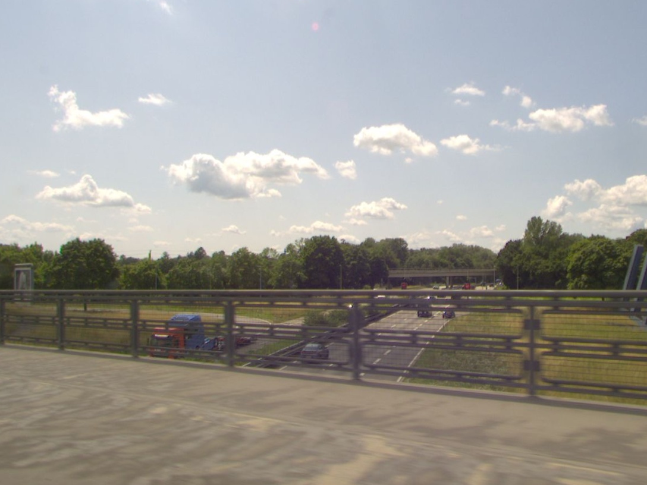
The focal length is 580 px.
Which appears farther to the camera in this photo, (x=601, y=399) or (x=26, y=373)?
(x=601, y=399)

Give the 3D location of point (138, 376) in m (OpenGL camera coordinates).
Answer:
(-2.35, -1.66, -7.67)

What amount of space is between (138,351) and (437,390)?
3116cm

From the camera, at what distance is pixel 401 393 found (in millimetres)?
39244

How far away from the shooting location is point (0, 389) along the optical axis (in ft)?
23.3

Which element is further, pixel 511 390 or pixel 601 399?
pixel 511 390

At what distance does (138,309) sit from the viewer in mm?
9715

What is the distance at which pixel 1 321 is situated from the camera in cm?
1236

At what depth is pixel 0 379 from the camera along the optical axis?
783 cm

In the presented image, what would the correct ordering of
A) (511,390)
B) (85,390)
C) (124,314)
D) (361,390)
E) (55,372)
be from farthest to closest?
1. (361,390)
2. (511,390)
3. (124,314)
4. (55,372)
5. (85,390)

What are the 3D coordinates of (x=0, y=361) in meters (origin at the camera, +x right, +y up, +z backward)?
(-4.89, -1.76, -9.37)

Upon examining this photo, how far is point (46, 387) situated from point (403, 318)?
428 centimetres

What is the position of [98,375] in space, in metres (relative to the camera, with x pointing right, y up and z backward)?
(-2.89, -1.67, -7.84)

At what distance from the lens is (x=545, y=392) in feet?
122

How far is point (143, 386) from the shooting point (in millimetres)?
6972

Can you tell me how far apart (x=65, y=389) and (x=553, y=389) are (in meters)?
35.2

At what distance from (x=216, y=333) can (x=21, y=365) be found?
2.81 metres

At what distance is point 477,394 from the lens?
3601cm

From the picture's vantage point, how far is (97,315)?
10318mm

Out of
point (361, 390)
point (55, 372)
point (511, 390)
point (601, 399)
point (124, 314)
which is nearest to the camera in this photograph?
point (55, 372)

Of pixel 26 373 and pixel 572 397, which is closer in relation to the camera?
pixel 26 373

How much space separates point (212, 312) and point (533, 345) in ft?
15.4

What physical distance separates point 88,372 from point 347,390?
34.9 meters
